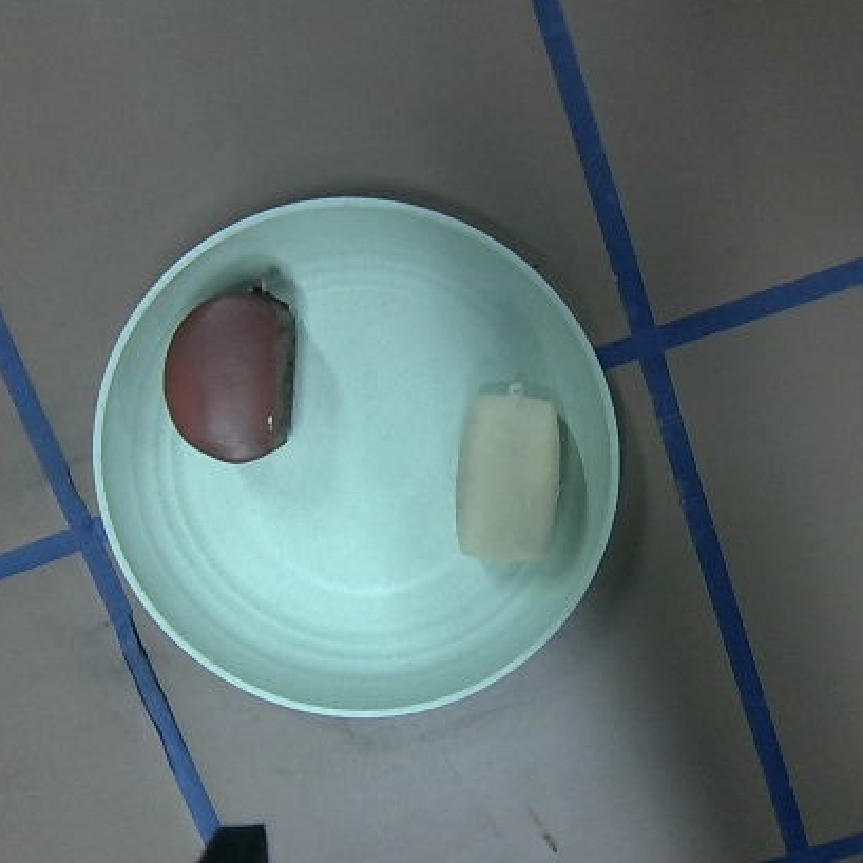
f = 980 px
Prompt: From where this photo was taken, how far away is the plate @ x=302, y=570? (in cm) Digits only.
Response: 40.2

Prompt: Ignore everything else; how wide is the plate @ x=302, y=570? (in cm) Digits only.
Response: 19.9

